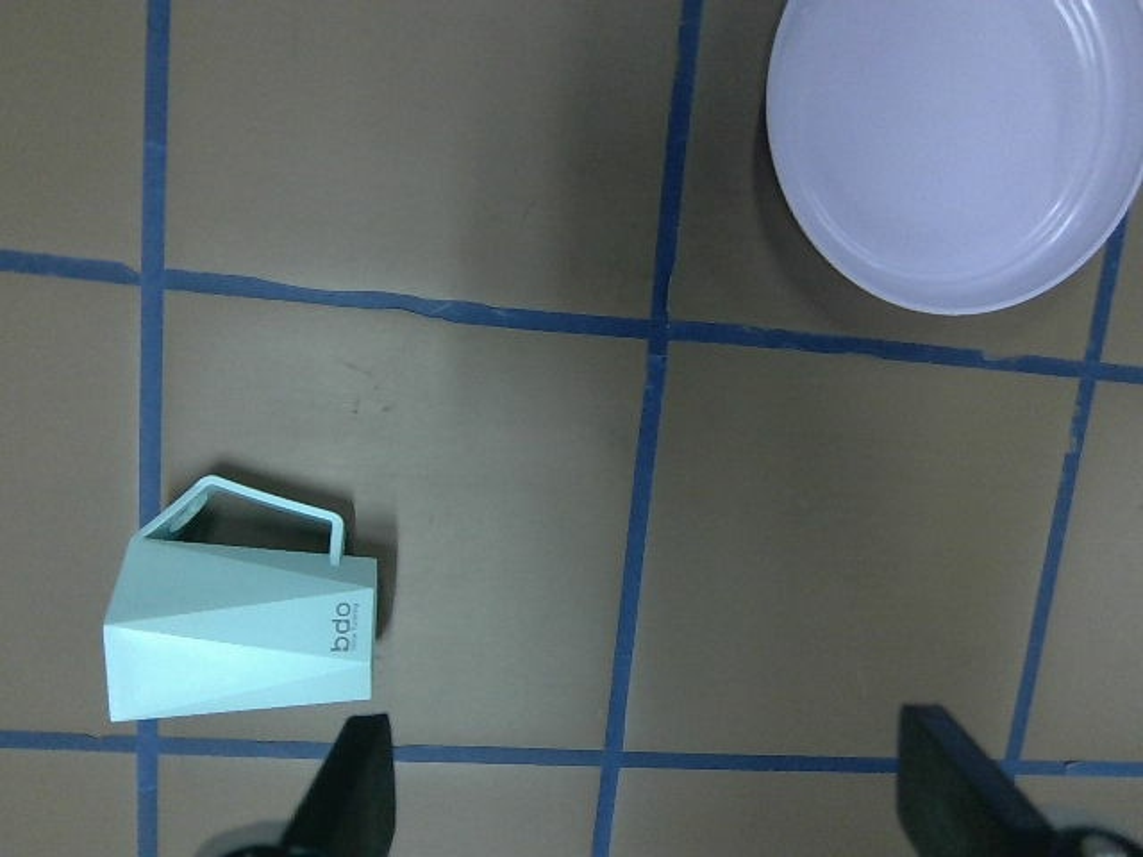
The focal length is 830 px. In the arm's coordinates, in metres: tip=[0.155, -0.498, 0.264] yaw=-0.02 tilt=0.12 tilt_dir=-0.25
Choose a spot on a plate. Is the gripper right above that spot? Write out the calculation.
Plate: pixel (958, 138)
Spot straight below the gripper: (540, 471)
Offset right in the picture ≈ 0.215 m
Offset up in the picture ≈ 0.163 m
Picture right, in the arm's axes = (cos(yaw), sin(yaw)) = (cos(-0.02), sin(-0.02)) = (1.000, -0.020)
Picture up, in the arm's axes = (-sin(yaw), cos(yaw)) = (0.020, 1.000)
Move = offset right × picture right + offset up × picture up = 0.215 × (1.000, -0.020) + 0.163 × (0.020, 1.000) = (0.218, 0.159) m
Goal = tip + move = (0.155, -0.498) + (0.218, 0.159) = (0.373, -0.339) m
Length of the move = √(0.218² + 0.159²) = 0.270 m
Lined up (within 0.02 m)? 0.270 ≥ 0.02, so no
